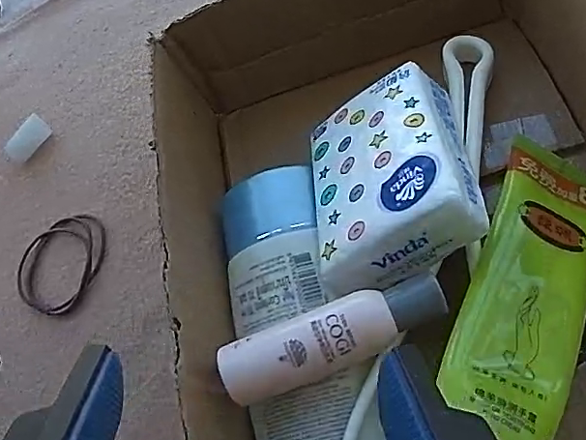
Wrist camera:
Input: Does the spotted tissue pack need to be pushed right or left to be horizontally centred in the photo?
Output: Left.
Input: Toward which side of the frame must the spotted tissue pack be moved to get to the green tube? Say left or right.
Output: Right.
Input: Is the small pink bottle at pixel <313, 347> too wide to fit in the gripper, which opens to 1 centimeter?
Output: Yep.
Input: Work out the camera-relative left/right, up/down and forward/back move that takes the blue-capped bottle at pixel <270, 231> to the spot where the small pink bottle at pixel <313, 347> is.
Output: 1.1 centimeters right, then 3.2 centimeters down, then 4.4 centimeters back.
